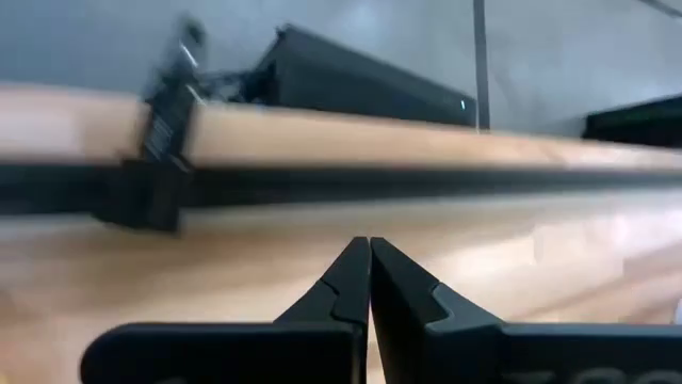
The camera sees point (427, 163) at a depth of 21 cm.
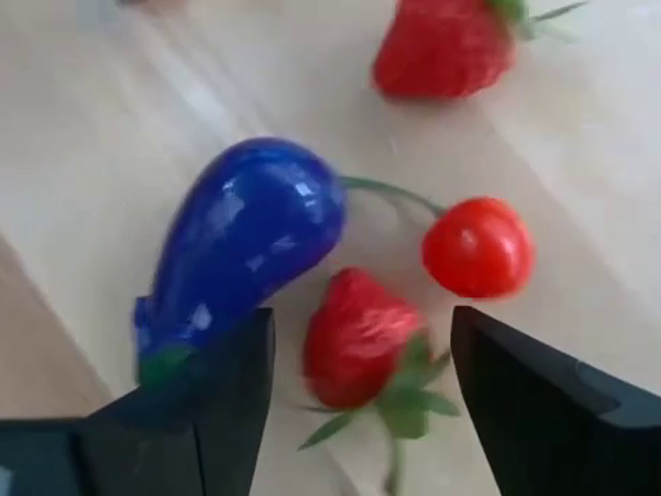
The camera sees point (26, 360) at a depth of 14 cm.
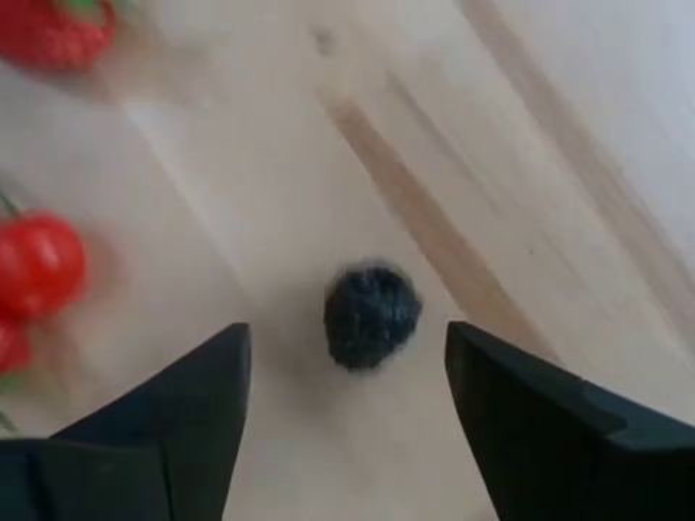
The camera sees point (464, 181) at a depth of 13 cm.
